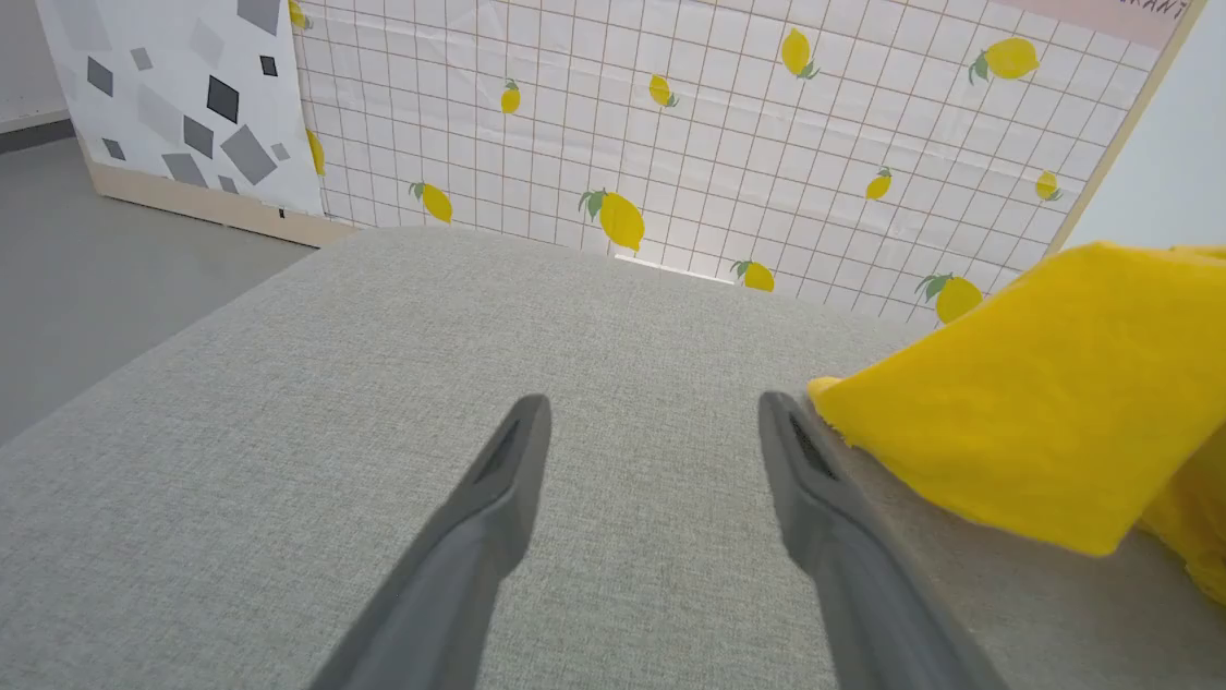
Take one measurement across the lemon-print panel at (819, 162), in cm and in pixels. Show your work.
Actual size ≈ 124.3 cm
Edge pixels: (325, 162), (1106, 162)
Apparent size = 1106 - 325 = 781 px
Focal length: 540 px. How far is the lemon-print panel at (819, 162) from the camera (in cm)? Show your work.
Depth = focal length · actual size / apparent size = 540 · 124.3 / 781 = 85.9 cm
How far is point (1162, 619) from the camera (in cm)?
21.2
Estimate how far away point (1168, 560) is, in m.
0.24
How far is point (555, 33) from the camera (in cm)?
77.4
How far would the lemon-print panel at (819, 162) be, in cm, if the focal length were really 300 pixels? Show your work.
Depth = focal length · actual size / apparent size = 300 · 124.3 / 781 = 47.7 cm
